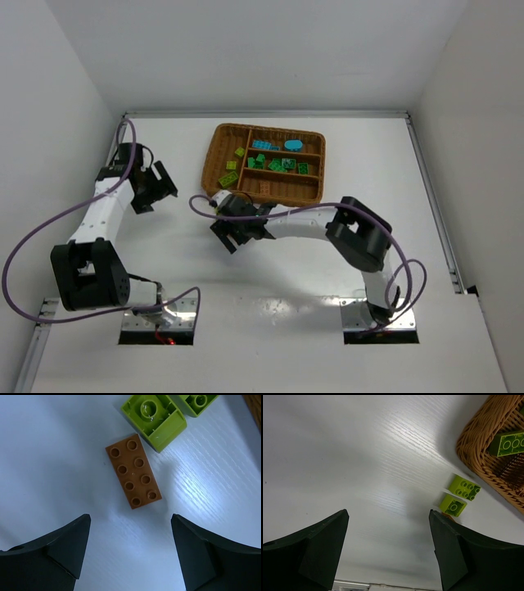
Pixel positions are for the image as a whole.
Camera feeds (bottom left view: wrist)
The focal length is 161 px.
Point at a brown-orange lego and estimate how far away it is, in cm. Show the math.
Location: (134, 471)
Edge pixels: (121, 441), (147, 504)
Apparent size = sqrt((147 - 121)^2 + (504 - 441)^2) = 68 px
Physical size ≈ 6.2 cm
Depth = focal length * physical size / apparent size = 161 * 6.2 / 68 = 14.7 cm
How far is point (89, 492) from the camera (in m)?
0.161
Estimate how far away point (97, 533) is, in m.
0.174
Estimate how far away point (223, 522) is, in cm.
16.4
